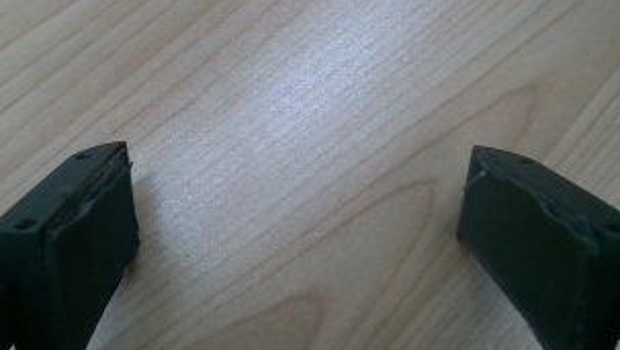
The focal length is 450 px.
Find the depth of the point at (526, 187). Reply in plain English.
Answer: 7.5cm, roughly.
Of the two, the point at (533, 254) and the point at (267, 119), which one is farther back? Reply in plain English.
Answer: I'd go with the point at (267, 119).
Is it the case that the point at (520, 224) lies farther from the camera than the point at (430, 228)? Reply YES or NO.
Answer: NO
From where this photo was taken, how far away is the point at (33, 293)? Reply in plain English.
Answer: Roughly 6.2cm from the viewpoint.
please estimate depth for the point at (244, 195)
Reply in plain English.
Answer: Roughly 10.4cm.
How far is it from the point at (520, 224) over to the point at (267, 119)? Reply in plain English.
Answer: My estimate is 6.1cm.
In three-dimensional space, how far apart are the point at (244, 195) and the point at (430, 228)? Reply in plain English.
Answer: I get 4.5cm.
